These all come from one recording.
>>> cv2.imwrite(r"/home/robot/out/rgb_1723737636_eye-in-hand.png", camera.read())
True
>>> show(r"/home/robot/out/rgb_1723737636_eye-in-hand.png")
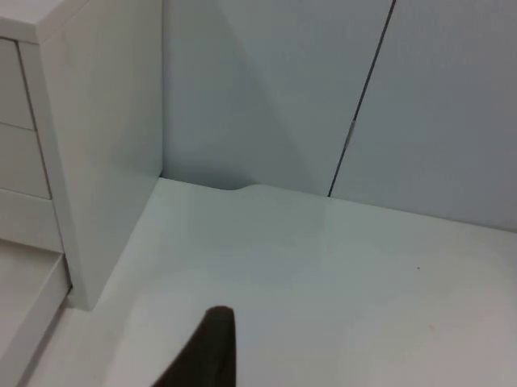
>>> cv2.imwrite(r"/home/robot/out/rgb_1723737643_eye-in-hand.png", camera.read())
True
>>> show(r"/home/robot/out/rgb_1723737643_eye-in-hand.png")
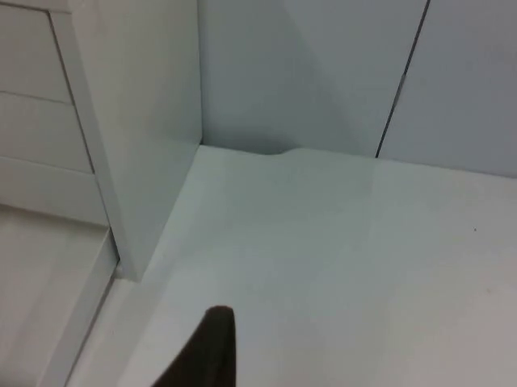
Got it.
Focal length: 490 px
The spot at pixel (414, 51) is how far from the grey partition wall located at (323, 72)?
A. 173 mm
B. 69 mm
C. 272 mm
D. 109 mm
D
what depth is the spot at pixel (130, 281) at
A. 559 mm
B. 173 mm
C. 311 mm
A
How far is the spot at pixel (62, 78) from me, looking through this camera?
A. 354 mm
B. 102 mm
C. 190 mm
A
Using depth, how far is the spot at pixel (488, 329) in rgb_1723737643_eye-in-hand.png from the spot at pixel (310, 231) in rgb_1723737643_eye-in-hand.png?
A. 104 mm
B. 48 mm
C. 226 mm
C
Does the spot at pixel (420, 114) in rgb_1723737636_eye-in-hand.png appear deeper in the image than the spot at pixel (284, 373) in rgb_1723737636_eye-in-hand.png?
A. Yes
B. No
A
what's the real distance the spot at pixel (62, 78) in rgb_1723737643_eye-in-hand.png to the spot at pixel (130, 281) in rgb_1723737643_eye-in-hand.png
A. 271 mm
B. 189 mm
A
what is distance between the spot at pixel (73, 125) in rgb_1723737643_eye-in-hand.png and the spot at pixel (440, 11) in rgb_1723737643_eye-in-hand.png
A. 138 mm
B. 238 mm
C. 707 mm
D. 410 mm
D
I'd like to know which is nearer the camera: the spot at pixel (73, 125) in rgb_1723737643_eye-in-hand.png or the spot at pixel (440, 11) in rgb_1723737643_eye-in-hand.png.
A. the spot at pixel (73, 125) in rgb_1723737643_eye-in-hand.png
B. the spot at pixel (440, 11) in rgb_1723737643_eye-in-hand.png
A
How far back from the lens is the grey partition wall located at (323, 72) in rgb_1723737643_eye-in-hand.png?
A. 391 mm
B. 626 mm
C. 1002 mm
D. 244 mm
B
